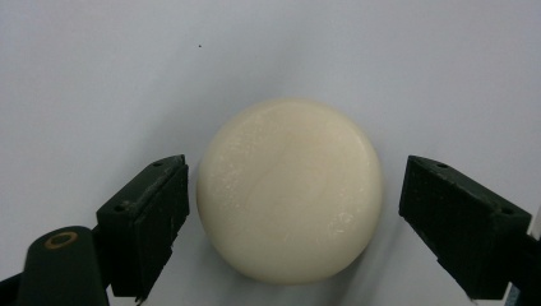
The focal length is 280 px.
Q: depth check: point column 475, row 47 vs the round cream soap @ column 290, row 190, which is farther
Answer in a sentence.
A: Point column 475, row 47 sits farther back.
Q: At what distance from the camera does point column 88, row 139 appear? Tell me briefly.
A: Approximately 13.6 cm.
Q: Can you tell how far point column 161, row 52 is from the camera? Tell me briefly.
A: Somewhere near 14.3 cm.
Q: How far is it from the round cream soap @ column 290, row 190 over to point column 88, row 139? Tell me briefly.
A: Approximately 10.8 cm.
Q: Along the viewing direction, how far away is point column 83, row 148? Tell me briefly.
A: Estimated at 13.5 cm.
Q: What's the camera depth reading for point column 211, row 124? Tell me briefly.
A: Maybe 13.4 cm.
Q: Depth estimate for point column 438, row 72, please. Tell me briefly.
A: Approximately 13.2 cm.
